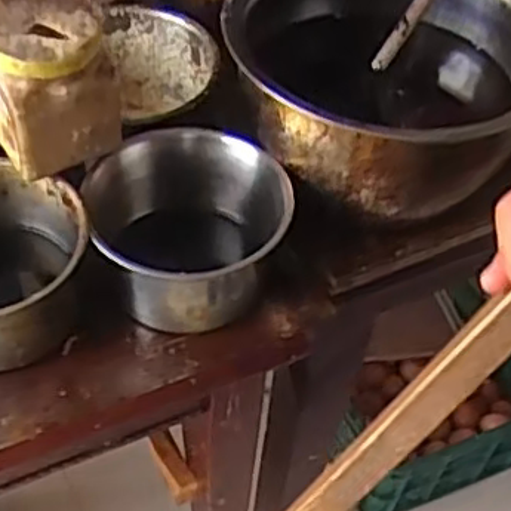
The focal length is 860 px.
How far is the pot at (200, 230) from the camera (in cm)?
67.3
